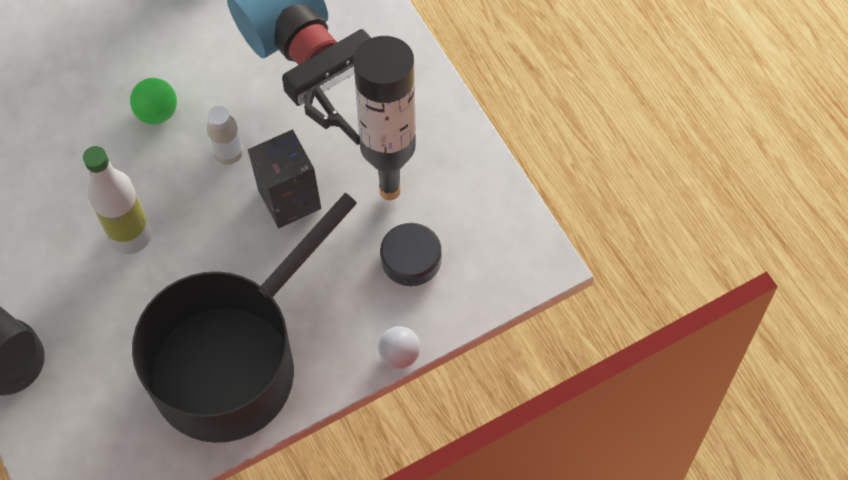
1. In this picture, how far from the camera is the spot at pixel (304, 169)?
About 2.00 m.
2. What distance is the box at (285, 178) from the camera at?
About 1.99 m.
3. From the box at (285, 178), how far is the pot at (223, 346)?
About 0.24 m.
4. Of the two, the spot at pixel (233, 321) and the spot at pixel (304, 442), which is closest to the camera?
The spot at pixel (233, 321).
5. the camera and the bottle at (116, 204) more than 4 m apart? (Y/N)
N.
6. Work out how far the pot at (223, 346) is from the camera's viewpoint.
About 2.02 m.
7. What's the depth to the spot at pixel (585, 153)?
About 2.86 m.
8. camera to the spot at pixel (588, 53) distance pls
About 2.96 m.
